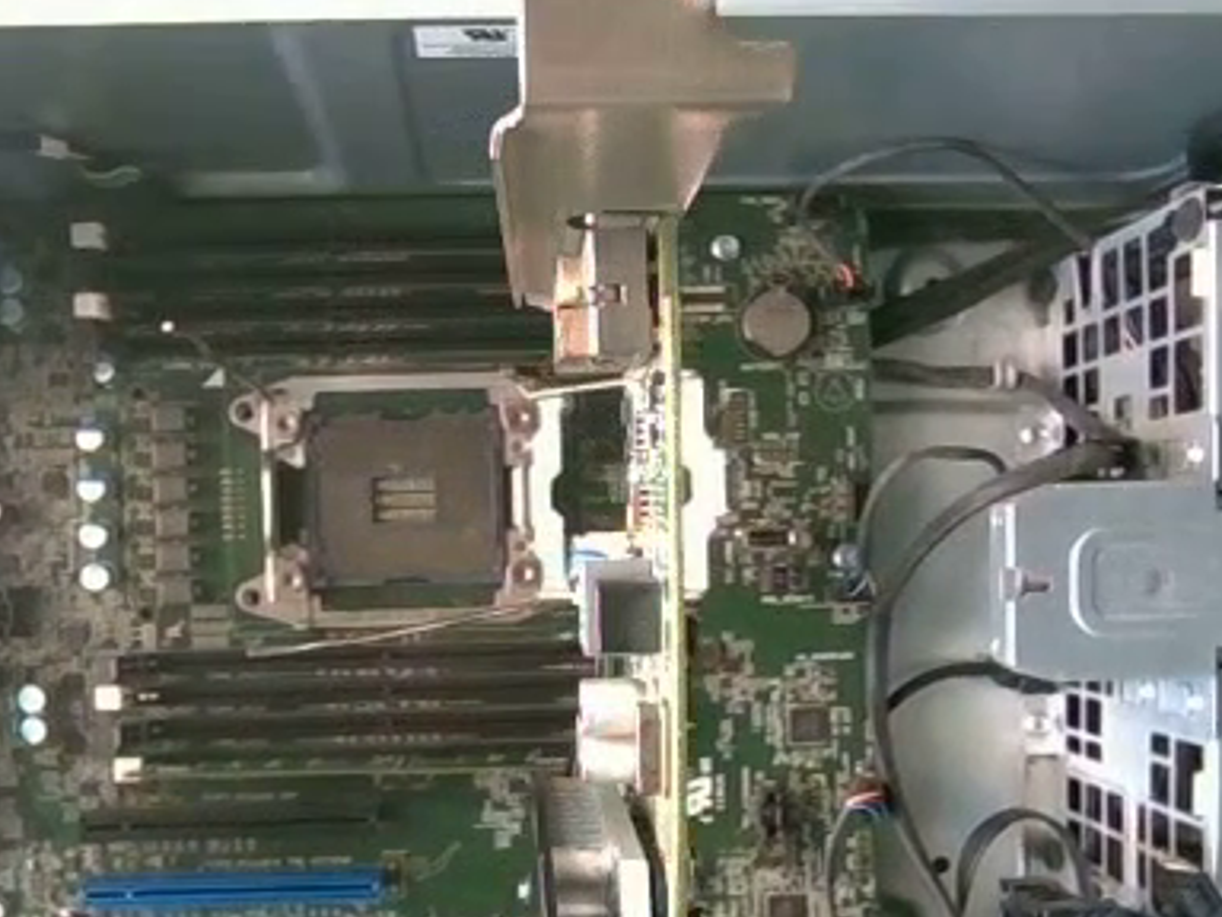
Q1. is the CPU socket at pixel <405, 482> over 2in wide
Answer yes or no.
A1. yes

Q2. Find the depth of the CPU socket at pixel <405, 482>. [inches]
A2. 15in

